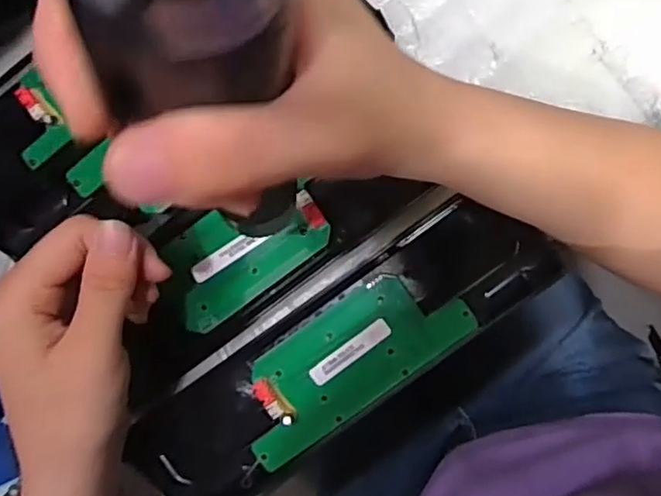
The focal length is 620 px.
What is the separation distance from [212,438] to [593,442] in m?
0.255

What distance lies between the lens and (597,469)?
389 millimetres

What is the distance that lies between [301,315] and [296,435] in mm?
64

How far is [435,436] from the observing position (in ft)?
1.564

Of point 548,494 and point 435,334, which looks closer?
point 435,334

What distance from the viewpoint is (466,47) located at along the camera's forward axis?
34.0cm

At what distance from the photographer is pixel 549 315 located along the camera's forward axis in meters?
0.487

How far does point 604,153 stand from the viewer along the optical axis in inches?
9.43

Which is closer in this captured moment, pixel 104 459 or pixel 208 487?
pixel 104 459

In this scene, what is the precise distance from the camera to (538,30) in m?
0.333

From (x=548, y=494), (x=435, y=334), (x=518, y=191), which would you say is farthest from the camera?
(x=548, y=494)

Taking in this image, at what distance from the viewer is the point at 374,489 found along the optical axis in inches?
19.41

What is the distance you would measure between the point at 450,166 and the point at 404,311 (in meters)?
0.146

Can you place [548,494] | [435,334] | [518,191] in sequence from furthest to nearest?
[548,494] → [435,334] → [518,191]

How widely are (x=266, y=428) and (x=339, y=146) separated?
23.0cm

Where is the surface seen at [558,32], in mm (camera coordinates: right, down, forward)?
(128, -121, 330)

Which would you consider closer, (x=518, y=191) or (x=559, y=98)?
(x=518, y=191)

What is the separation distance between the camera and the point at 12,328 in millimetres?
267

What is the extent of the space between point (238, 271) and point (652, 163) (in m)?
0.218

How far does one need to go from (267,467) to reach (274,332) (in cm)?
7.1

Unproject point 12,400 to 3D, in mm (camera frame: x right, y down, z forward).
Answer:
(-128, 62, 275)

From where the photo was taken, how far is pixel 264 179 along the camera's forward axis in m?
0.141

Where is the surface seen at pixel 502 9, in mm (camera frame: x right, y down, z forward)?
(98, -135, 337)
